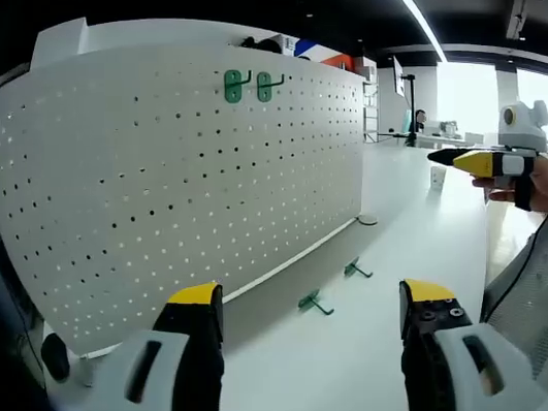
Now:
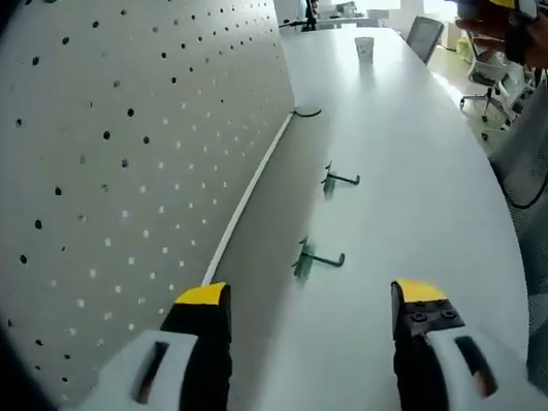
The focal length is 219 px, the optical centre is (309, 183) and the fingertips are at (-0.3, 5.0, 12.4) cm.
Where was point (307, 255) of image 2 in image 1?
[312, 300]
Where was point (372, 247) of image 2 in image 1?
[355, 314]
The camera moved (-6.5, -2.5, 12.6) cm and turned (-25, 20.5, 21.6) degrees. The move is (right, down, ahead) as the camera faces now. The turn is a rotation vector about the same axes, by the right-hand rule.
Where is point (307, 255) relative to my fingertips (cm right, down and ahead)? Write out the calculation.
Same point in image 1: (312, 300)
Lens distortion: too large to triangulate
Estimated depth ≈ 20.8 cm
Right of the camera ≈ -0.1 cm
Down from the camera ≈ 7.1 cm
Offset = (right, down, depth) − fingertips = (-0.1, 7.1, 20.8) − (-0.3, 5.0, 12.4) = (0.2, 2.1, 8.4) cm
Between the fingers? no
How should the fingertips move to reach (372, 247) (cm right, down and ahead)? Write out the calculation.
Same point in image 1: (355, 314)
Lens distortion: too large to triangulate
Estimated depth ≈ 20.8 cm
Right of the camera ≈ 6.4 cm
Down from the camera ≈ 6.5 cm
Offset = (right, down, depth) − fingertips = (6.4, 6.5, 20.8) − (-0.3, 5.0, 12.4) = (6.7, 1.5, 8.4) cm
Between the fingers? no
